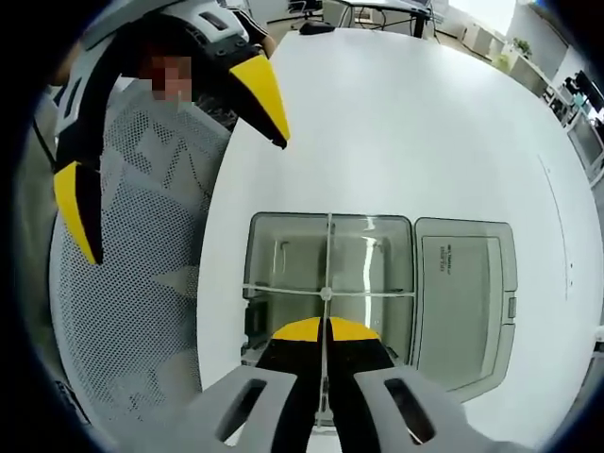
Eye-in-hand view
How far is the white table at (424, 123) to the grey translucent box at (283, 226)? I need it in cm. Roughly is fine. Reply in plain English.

The estimated distance from the grey translucent box at (283, 226) to the white table at (424, 123) is 23 cm.

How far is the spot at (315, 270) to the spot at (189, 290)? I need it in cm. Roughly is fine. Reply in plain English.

The estimated distance from the spot at (189, 290) to the spot at (315, 270) is 16 cm.

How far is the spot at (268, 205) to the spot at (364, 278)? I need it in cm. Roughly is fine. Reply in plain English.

The estimated distance from the spot at (364, 278) to the spot at (268, 205) is 12 cm.

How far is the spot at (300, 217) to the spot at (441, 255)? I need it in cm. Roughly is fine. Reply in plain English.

The estimated distance from the spot at (441, 255) to the spot at (300, 217) is 11 cm.

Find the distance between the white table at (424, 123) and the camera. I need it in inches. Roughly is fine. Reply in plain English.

From where the picture was taken, the white table at (424, 123) is about 8 in away.

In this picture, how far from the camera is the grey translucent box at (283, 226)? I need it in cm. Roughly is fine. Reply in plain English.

The grey translucent box at (283, 226) is at a depth of 16 cm.

